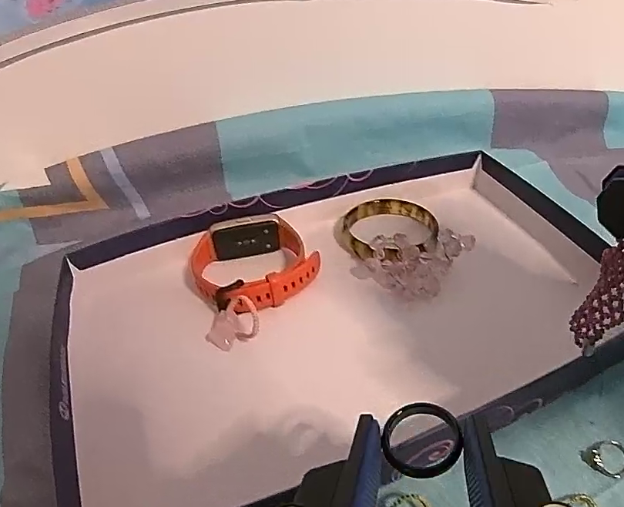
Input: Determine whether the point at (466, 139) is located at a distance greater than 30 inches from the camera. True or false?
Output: False.
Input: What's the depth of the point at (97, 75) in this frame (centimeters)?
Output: Around 31.9 centimeters.
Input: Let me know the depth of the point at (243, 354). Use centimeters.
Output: Around 22.9 centimeters.
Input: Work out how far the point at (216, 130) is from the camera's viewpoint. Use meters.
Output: Around 0.360 meters.
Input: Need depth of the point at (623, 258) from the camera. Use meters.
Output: Around 0.127 meters.
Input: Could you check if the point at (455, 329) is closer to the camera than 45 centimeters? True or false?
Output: True.
